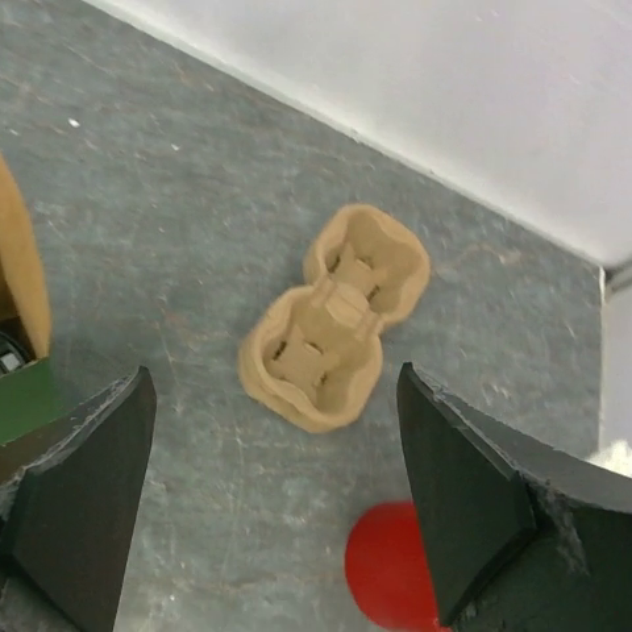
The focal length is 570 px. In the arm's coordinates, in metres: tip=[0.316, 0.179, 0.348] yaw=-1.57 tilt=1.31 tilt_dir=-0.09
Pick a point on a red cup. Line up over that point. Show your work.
Red cup: pixel (387, 562)
Where the gripper would land: (141, 503)
Offset right in the image ≈ 0.176 m
Offset up in the image ≈ -0.043 m
Image right, in the arm's axes = (cos(yaw), sin(yaw)) = (cos(-1.57), sin(-1.57)) = (0.001, -1.000)
Image up, in the arm's axes = (-sin(yaw), cos(yaw)) = (1.000, 0.001)
Move = offset right × image right + offset up × image up = 0.176 × (0.001, -1.000) + (-0.043) × (1.000, 0.001) = (-0.043, -0.176) m
New position = tip + move = (0.316, 0.179) + (-0.043, -0.176) = (0.273, 0.003) m
Distance to move = √((-0.043)² + (-0.176)²) = 0.181 m
Lined up already (within 0.02 m)? 0.181 ≥ 0.02, so no
